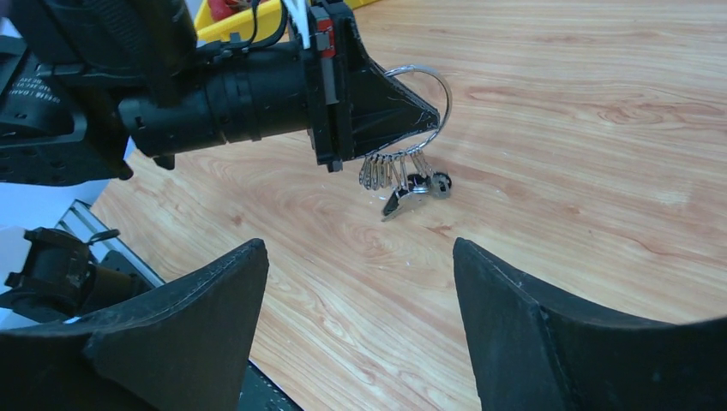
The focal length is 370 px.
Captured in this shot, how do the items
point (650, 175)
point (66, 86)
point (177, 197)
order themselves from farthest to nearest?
point (177, 197)
point (650, 175)
point (66, 86)

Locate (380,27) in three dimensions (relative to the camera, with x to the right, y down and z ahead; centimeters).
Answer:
(2.9, -24.7, 51.4)

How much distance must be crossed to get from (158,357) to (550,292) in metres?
0.087

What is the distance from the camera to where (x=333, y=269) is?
0.378m

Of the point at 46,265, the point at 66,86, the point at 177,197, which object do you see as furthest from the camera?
the point at 177,197

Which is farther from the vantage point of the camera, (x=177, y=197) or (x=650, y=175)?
(x=177, y=197)

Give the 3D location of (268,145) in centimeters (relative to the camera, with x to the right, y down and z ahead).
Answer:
(-12.6, -8.0, 50.7)

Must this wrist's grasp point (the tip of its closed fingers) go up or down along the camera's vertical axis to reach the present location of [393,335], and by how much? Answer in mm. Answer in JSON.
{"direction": "down", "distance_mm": 98}

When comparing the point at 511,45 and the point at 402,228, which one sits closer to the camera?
the point at 402,228

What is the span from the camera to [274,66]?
0.215 metres

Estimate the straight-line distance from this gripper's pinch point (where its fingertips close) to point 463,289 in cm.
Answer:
4.8

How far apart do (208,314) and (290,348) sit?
0.963 feet

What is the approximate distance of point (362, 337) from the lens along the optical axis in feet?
1.099

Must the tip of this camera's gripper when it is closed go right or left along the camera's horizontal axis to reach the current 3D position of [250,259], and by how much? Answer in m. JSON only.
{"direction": "left", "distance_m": 0.032}

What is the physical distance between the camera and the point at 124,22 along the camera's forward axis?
0.528 feet

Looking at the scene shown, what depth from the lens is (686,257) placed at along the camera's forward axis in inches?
10.18

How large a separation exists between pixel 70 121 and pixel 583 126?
385 mm

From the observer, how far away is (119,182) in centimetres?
63.7

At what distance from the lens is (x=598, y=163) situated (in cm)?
31.1

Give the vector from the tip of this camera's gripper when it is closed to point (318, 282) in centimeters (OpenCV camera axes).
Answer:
(-3.7, 6.3, 23.0)

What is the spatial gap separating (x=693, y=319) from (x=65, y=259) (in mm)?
560

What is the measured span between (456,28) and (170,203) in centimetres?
46.7

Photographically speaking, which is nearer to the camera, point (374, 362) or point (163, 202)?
point (374, 362)

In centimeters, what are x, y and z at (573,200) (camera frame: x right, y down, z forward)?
(17.9, -0.2, 30.7)

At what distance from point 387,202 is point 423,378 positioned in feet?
0.526

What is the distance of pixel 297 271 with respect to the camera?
39.7 centimetres

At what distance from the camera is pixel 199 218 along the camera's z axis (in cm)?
50.3
